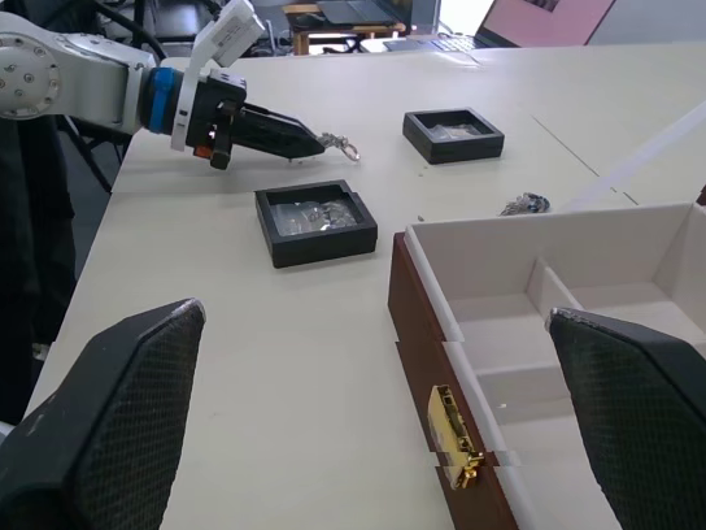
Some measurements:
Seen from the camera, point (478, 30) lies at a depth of 122.4 cm.
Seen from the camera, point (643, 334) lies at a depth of 8.2 cm.
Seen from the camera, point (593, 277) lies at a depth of 29.4 cm.
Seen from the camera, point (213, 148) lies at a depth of 37.8 cm.
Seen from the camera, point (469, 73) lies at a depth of 62.2 cm.
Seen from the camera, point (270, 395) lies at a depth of 24.1 cm.
